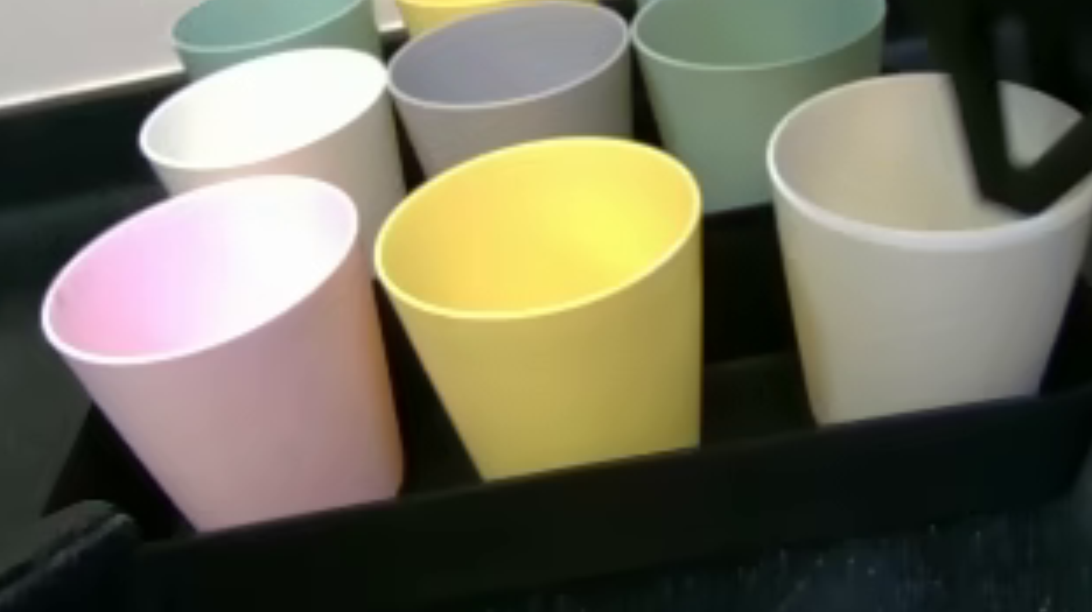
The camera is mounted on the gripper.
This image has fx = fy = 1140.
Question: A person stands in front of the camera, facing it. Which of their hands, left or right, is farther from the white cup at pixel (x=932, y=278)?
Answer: right

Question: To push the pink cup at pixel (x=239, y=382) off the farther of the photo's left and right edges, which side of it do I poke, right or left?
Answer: left

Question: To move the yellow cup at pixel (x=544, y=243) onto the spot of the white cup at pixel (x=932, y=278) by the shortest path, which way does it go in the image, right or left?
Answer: right

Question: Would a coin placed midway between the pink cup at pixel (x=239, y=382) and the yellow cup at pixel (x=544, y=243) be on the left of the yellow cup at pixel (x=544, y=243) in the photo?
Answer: yes

